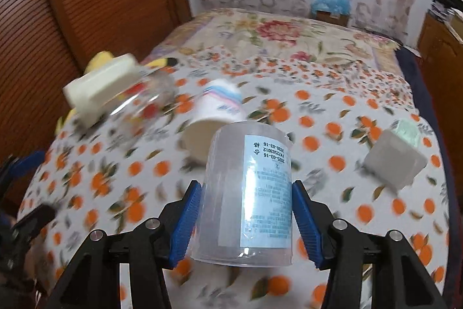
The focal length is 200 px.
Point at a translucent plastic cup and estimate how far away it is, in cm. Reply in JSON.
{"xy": [244, 223], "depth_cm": 8.6}
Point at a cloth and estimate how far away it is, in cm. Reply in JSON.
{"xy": [107, 185], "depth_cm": 21.3}
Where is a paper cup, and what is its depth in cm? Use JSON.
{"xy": [217, 108], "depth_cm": 19.0}
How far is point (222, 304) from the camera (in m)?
0.132
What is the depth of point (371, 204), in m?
0.177
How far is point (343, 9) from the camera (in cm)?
136.4
